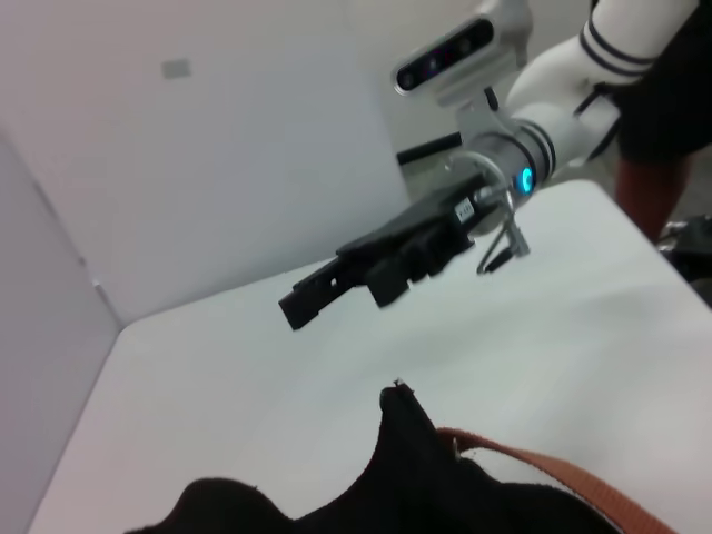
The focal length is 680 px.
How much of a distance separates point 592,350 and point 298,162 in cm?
41.4

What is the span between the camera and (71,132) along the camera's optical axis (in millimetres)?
760

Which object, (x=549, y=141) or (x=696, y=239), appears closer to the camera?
(x=549, y=141)

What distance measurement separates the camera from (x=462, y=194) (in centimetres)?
44.0

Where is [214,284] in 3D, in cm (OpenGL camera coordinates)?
(-17.1, -1.8, -86.2)

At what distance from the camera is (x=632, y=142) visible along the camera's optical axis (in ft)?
4.072

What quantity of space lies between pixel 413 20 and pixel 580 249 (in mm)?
2035

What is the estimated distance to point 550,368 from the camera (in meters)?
0.542

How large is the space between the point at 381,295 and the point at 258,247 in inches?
17.98

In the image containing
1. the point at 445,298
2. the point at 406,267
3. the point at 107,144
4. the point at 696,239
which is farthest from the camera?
the point at 696,239

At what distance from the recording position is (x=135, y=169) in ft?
2.581

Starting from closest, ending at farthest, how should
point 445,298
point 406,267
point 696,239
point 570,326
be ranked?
point 406,267
point 570,326
point 445,298
point 696,239

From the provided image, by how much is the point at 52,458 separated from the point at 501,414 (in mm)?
429

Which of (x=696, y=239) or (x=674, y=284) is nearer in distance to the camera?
(x=674, y=284)

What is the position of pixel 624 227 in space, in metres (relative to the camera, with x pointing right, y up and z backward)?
(0.271, 0.042, -0.671)

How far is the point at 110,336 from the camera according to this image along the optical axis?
833 millimetres

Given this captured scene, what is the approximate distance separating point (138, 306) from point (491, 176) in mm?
556

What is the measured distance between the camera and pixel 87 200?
2.611 feet

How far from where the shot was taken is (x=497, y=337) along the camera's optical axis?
1.952 ft

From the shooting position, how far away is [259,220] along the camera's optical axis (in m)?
0.834

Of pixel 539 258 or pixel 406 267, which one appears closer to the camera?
pixel 406 267

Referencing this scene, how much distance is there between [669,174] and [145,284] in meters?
0.971

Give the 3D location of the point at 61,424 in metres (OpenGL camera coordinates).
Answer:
(-0.289, -0.155, -0.688)
